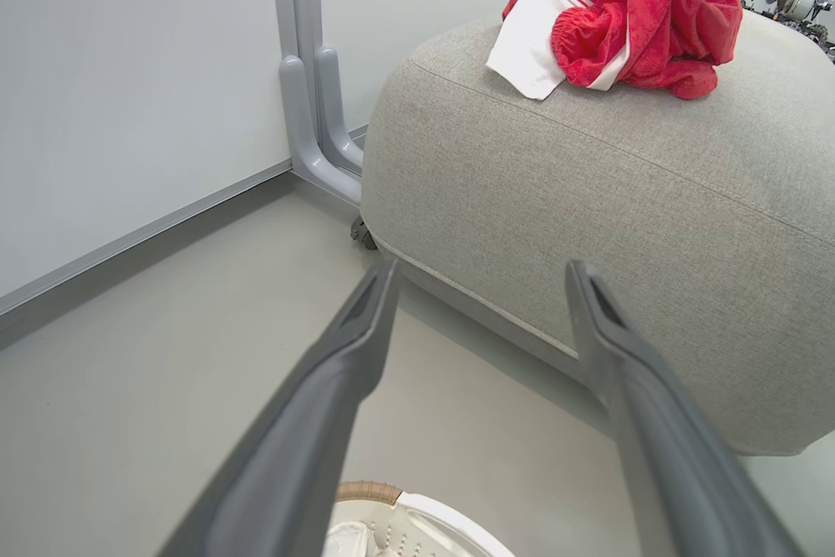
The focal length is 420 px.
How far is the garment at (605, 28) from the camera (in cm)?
35.6
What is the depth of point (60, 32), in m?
0.357
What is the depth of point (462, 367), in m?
0.543
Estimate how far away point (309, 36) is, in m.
0.603
